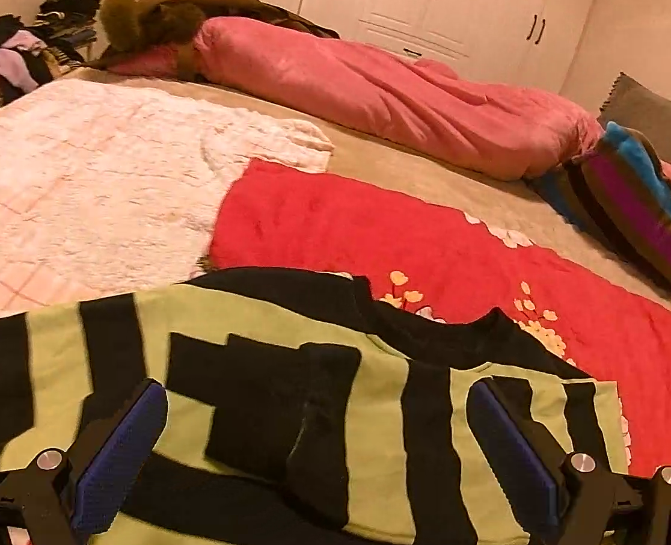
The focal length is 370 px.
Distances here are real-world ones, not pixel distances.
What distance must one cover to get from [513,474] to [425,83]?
31.62 inches

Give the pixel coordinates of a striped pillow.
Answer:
(640, 212)

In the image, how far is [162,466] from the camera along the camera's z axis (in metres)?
0.157

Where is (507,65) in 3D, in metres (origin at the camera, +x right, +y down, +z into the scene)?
(1.250, -1.486, 2.153)

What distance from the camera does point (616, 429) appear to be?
0.257 m

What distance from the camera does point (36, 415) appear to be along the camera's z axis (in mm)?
159

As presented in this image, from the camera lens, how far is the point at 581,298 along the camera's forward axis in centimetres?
43.6

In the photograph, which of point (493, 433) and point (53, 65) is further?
point (53, 65)

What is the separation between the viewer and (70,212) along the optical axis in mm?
304

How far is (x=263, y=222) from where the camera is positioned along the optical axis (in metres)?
0.327

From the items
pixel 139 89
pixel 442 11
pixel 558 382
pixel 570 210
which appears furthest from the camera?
pixel 442 11

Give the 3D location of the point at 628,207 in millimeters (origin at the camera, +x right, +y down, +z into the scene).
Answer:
(624, -141, 595)

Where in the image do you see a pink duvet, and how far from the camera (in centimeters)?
(376,92), 67.2 centimeters

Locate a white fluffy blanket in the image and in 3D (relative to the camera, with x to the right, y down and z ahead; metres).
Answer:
(45, 212), at (-0.297, -0.065, 0.292)

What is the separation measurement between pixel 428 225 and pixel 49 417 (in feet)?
1.385

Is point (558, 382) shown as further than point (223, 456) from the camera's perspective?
Yes

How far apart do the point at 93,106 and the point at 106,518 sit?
27.41 inches

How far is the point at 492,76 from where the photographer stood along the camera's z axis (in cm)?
222.2

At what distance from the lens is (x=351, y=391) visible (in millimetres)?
225

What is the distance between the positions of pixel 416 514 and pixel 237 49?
869mm
